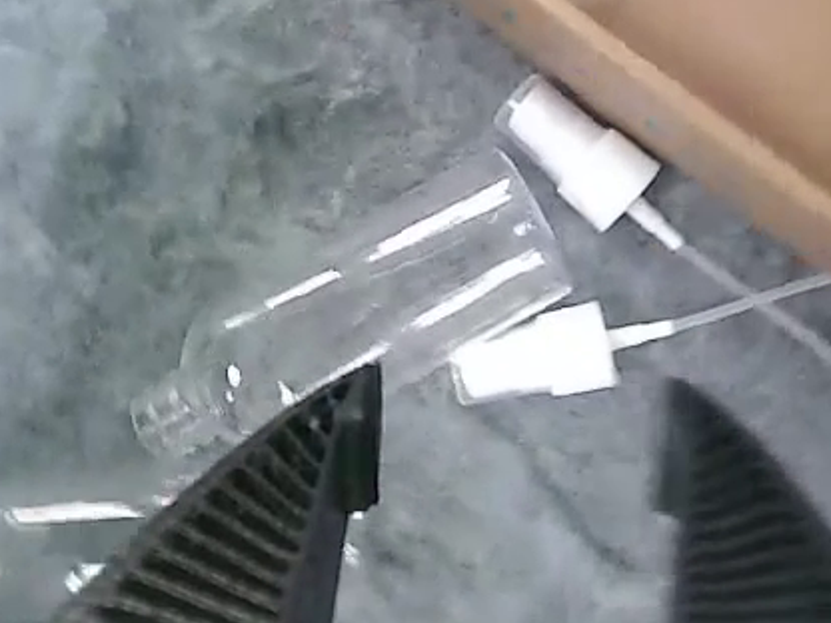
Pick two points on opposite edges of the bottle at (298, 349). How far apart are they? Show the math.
Actual span ≈ 12.9 cm
Edge pixels: (140, 439), (540, 214)
Span in pixels = sqrt((540 - 140)^2 + (439 - 214)^2) = 459 px
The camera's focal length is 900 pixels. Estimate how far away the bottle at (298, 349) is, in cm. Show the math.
Distance = focal length * actual span / span in pixels = 900 * 12.9 / 459 = 25.3 cm
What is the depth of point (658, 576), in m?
0.245
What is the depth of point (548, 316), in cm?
24.8
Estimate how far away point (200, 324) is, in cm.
25.4
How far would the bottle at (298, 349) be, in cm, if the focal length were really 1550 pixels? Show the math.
Distance = focal length * actual span / span in pixels = 1550 * 12.9 / 459 = 43.6 cm
